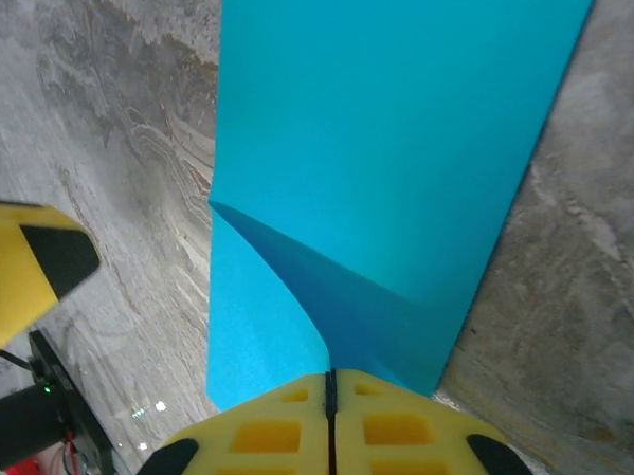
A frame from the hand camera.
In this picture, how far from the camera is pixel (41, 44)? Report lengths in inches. ~9.3 in
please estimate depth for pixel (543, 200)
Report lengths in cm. ~7.1 cm
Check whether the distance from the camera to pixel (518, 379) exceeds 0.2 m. No
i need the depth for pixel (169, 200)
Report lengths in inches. ~6.7 in
